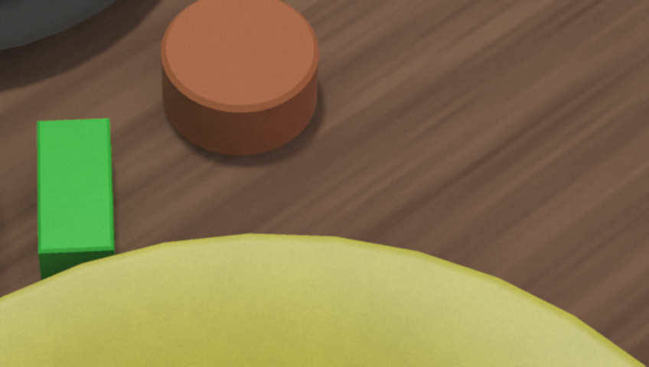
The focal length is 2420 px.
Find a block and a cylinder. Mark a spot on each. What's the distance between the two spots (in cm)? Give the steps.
Block: pixel (74, 193), depth ≈ 65.1 cm
Cylinder: pixel (239, 74), depth ≈ 67.5 cm
Difference across the image ≈ 5.5 cm
Depth difference = 67.5 - 65.1 = 2.4 cm
Distance = sqrt(difference across the image^2 + depth difference^2) = sqrt(5.5^2 + 2.4^2) = 6.0 cm
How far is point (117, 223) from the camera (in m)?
0.67
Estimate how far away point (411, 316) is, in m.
0.63
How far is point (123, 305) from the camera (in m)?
0.63
